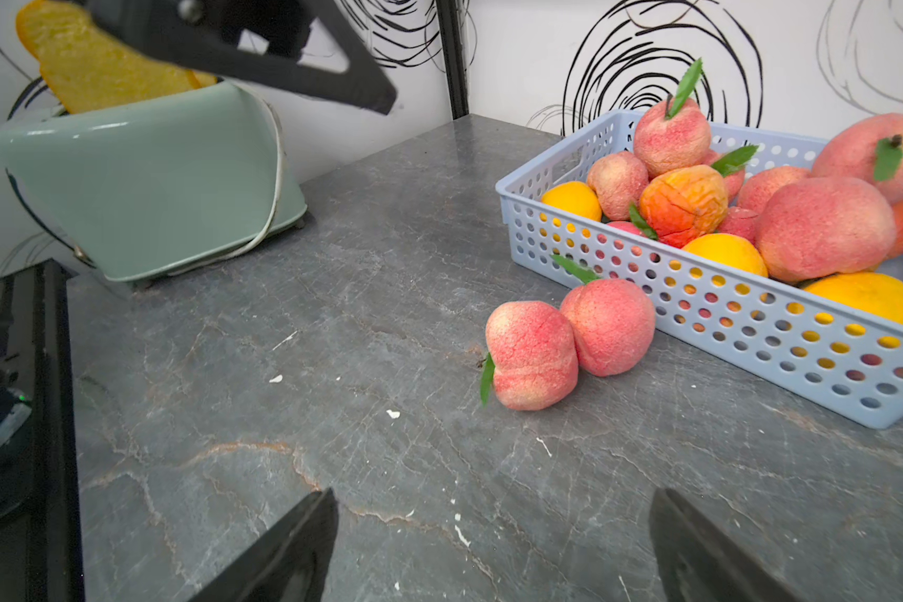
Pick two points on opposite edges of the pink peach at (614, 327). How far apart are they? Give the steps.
Real size: about 6.4 cm
Edges: (597, 280), (629, 369)
Size in pixels = sqrt((629 - 597)^2 + (369 - 280)^2) = 95 px
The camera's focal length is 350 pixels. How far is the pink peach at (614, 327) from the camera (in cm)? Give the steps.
Distance from the camera = focal length * real size / size in pixels = 350 * 6.4 / 95 = 23.6 cm
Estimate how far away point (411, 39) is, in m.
0.702
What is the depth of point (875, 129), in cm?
26.9
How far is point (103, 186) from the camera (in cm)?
35.2
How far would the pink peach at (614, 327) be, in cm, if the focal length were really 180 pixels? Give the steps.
Distance from the camera = focal length * real size / size in pixels = 180 * 6.4 / 95 = 12.1 cm
